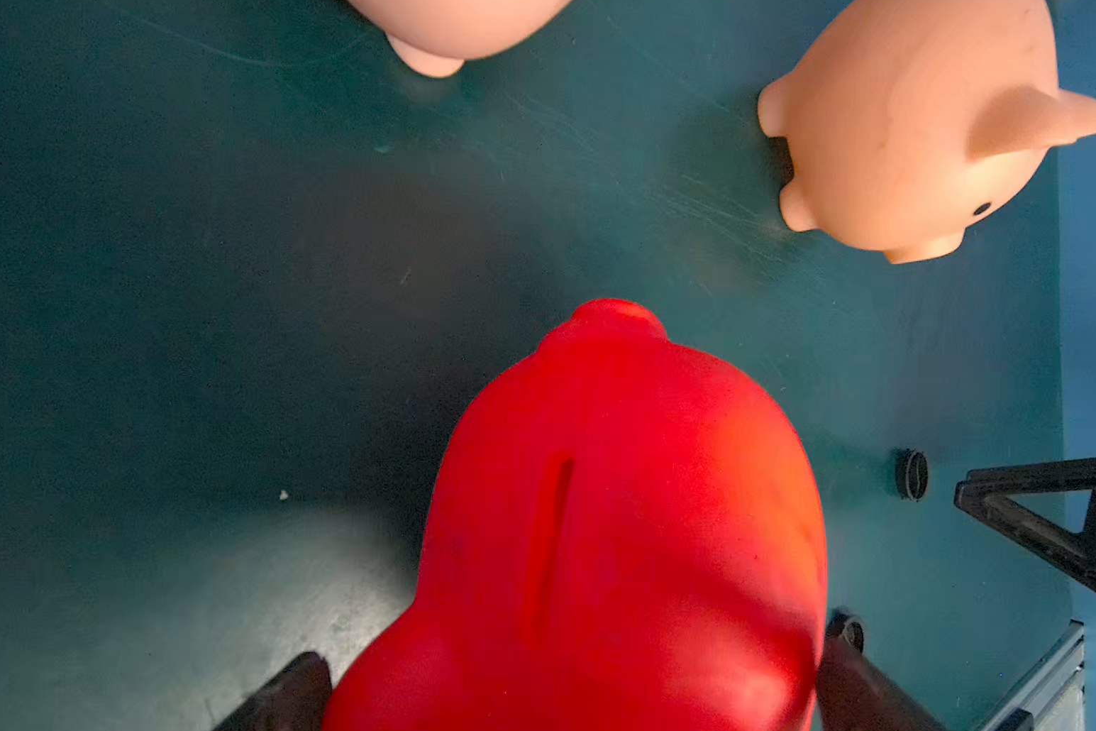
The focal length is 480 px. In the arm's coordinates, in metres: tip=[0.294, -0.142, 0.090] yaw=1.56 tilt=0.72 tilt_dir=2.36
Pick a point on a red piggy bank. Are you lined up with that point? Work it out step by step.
Red piggy bank: pixel (606, 637)
Where the gripper would land if it went straight down: (570, 633)
Error right in the picture: about -0.005 m (as if seen from straight overhead; perspective puts the point's pixel right of the landing spot)
Error up in the picture: about 0.009 m
Picture right, in the arm's axes = (cos(yaw), sin(yaw)) = (cos(1.56), sin(1.56)) = (0.011, 1.000)
Picture up, in the arm's axes = (-sin(yaw), cos(yaw)) = (-1.000, 0.011)
Move = error right * picture right + error up * picture up = -0.005 * (0.011, 1.000) + 0.009 * (-1.000, 0.011) = (-0.009, -0.005) m
New position = tip + move = (0.294, -0.142) + (-0.009, -0.005) = (0.285, -0.147) m
Length of the move = sqrt((-0.009)^2 + (-0.005)^2) = 0.010 m
Lined up (within 0.02 m)? 0.010 < 0.02, so yes
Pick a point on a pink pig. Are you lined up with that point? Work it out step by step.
Pink pig: pixel (923, 111)
Where the gripper would land if it went straight down: (570, 633)
Error right in the picture: about 0.164 m
Error up in the picture: about 0.146 m
Picture right, in the arm's axes = (cos(yaw), sin(yaw)) = (cos(1.56), sin(1.56)) = (0.011, 1.000)
Picture up, in the arm's axes = (-sin(yaw), cos(yaw)) = (-1.000, 0.011)
Move = error right * picture right + error up * picture up = 0.164 * (0.011, 1.000) + 0.146 * (-1.000, 0.011) = (-0.144, 0.166) m
New position = tip + move = (0.294, -0.142) + (-0.144, 0.166) = (0.150, 0.024) m
Length of the move = sqrt((-0.144)^2 + 0.166^2) = 0.220 m
Lined up (within 0.02 m)? 0.220 >= 0.02, so no
